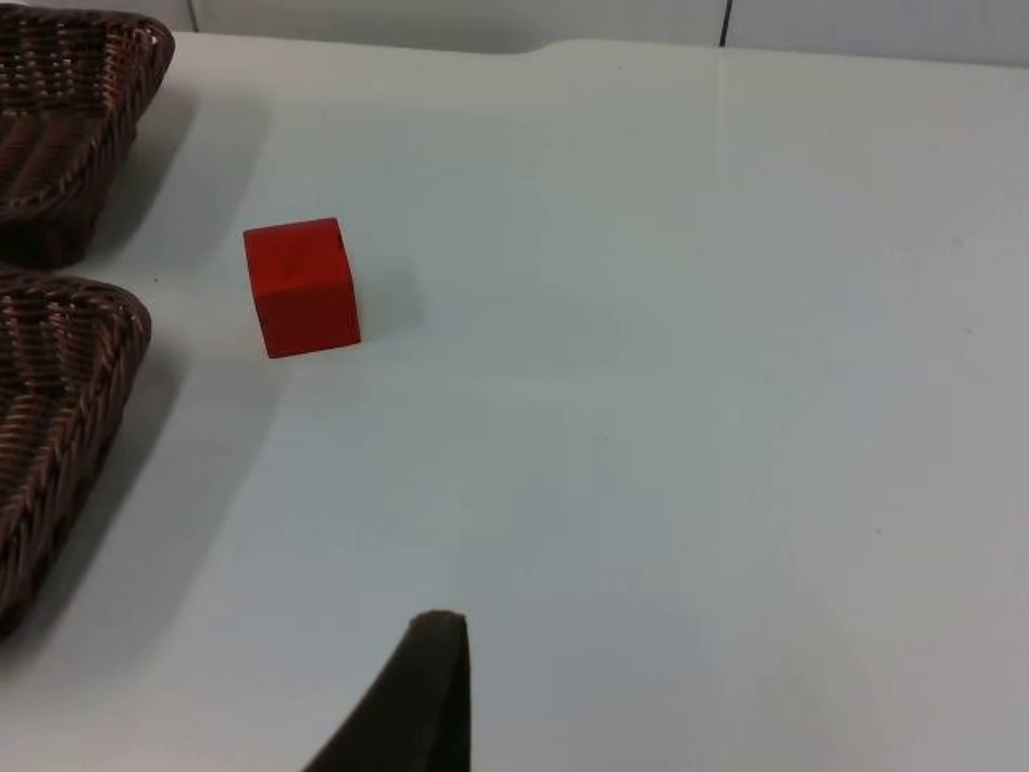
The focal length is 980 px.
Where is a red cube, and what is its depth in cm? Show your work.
Pixel: (301, 282)
Edge pixels: (291, 224), (313, 349)
Size in pixels = √((313 − 291)² + (349 − 224)²) = 127 px
Physical size ≈ 6.6 cm
Distance = focal length × physical size ÷ size in pixels = 980 × 6.6 ÷ 127 = 50.9 cm
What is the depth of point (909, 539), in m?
0.45
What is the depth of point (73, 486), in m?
0.41
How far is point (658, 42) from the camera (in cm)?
72.5
